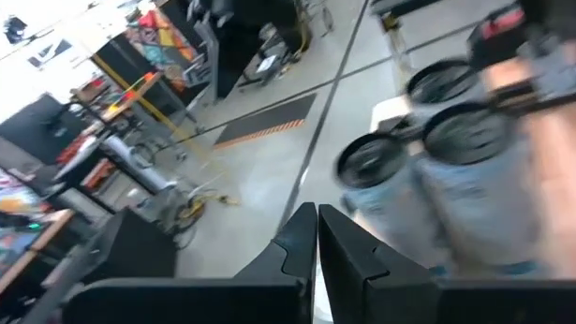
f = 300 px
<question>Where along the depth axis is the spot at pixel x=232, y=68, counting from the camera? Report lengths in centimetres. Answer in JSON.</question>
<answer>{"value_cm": 30.2}</answer>
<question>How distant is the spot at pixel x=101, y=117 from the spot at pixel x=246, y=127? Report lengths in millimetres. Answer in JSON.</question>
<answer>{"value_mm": 1444}</answer>
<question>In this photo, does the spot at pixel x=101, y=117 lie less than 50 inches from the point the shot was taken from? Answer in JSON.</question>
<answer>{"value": false}</answer>
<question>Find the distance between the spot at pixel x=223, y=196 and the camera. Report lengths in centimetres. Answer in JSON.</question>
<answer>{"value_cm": 271.5}</answer>
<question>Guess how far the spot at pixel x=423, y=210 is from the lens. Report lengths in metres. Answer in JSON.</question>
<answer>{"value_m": 0.207}</answer>
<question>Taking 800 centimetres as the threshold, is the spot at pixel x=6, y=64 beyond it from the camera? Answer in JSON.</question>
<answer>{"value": false}</answer>
